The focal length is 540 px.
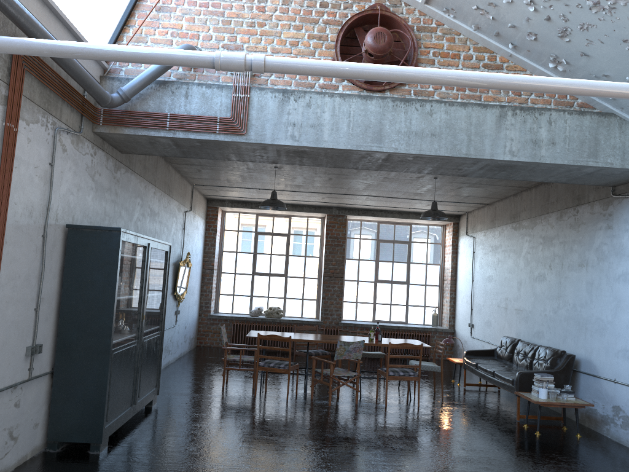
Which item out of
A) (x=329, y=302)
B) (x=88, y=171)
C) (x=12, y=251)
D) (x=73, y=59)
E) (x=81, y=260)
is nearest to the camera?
(x=12, y=251)

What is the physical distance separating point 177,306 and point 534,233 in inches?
288

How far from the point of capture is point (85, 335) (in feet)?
18.3

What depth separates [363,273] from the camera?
15416mm

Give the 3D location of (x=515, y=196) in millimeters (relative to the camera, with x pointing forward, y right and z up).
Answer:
(11049, 4080, 791)

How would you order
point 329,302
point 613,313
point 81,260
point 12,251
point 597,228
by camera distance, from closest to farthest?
point 12,251 → point 81,260 → point 613,313 → point 597,228 → point 329,302

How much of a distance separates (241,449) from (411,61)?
4.86m

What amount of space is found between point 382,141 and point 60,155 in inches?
138

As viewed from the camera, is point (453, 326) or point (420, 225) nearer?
point (453, 326)

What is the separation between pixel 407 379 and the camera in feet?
28.1

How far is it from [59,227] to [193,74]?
2364 mm

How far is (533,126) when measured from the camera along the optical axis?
649cm

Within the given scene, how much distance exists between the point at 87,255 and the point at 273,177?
226 inches

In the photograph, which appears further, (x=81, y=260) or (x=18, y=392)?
(x=81, y=260)

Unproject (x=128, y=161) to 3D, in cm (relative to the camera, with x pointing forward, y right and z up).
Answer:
(766, -262, 104)

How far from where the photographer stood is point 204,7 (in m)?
6.56

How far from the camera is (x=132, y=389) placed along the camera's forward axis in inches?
259

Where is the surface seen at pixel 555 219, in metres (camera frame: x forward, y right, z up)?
(9.28, 4.11, 0.28)

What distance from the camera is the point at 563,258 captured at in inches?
351

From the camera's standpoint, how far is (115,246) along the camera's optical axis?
5655 millimetres

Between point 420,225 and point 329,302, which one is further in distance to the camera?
point 420,225

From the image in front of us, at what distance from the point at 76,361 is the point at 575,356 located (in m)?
6.81

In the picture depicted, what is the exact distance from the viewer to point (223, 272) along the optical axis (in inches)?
600
